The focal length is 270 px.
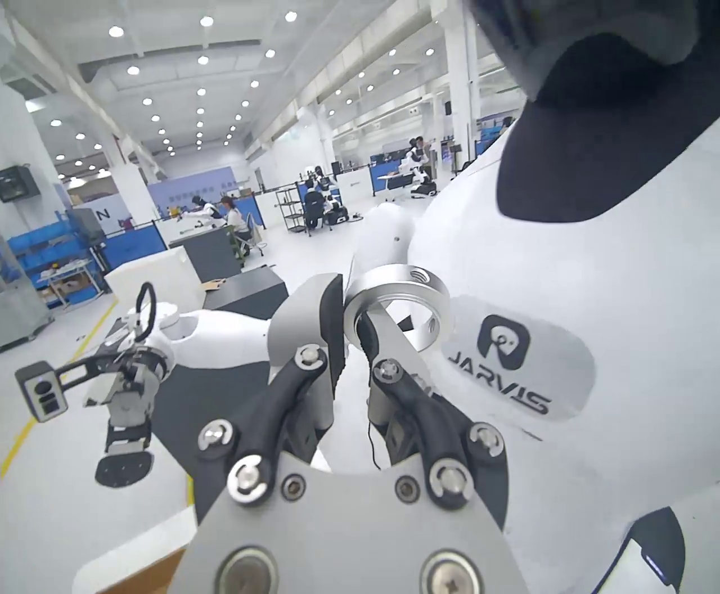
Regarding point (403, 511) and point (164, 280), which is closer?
point (403, 511)

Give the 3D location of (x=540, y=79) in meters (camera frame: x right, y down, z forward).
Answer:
(0.125, -0.146, 0.165)

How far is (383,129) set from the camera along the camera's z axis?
22.264 feet

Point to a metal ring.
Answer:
[397,304]

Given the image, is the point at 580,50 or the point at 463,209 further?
the point at 463,209

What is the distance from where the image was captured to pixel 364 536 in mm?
52

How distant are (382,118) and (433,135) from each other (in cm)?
152.1

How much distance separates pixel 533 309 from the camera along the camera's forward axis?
0.15m

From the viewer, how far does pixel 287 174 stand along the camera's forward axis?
277.54 inches

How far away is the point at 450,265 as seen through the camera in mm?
207

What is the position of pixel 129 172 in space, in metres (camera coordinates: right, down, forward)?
(-4.965, -2.868, 5.714)

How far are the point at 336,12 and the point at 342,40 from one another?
89.3 centimetres

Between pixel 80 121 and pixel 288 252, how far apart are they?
556.0 centimetres

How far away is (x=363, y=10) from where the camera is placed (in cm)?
487.2

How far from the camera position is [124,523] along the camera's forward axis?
126.0 centimetres

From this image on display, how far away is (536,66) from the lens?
0.16m

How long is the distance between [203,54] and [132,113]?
218.7 cm

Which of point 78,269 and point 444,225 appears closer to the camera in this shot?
point 444,225
